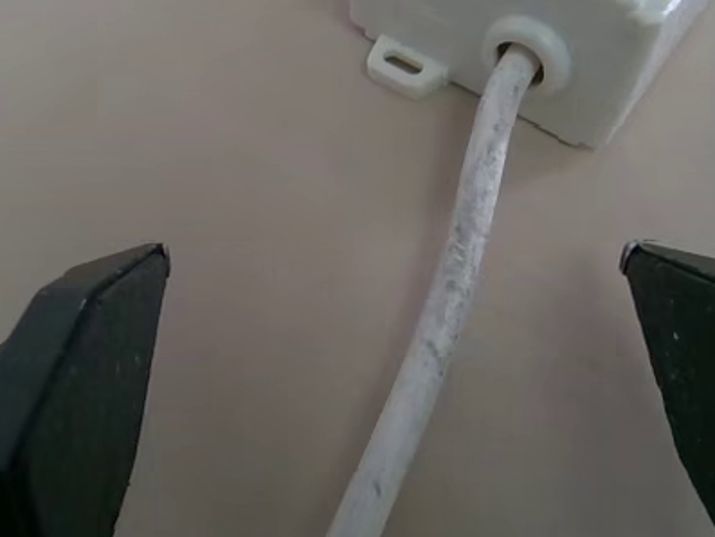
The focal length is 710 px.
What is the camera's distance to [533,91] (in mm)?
127

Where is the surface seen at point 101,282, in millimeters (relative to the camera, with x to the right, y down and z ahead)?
(-28, 2, 78)

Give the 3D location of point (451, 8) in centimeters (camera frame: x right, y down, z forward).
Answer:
(1.7, -4.8, 12.7)

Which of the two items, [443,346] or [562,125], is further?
[562,125]

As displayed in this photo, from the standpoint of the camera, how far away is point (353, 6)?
0.140m

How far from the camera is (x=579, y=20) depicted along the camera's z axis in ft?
0.372

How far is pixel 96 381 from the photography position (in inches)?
2.87

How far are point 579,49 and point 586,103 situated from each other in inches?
0.42

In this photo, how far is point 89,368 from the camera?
0.071 metres

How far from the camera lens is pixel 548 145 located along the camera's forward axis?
13.9cm

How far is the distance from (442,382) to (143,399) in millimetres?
42

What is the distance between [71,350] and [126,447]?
0.020 metres

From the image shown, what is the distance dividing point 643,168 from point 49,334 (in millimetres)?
111

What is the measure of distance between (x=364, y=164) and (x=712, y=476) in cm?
7.9

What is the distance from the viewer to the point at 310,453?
0.351 ft

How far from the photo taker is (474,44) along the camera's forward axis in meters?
0.129

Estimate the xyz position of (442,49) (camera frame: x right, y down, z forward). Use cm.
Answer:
(1.6, -4.2, 13.5)

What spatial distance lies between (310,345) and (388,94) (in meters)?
0.058

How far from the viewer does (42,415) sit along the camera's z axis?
6.1 cm
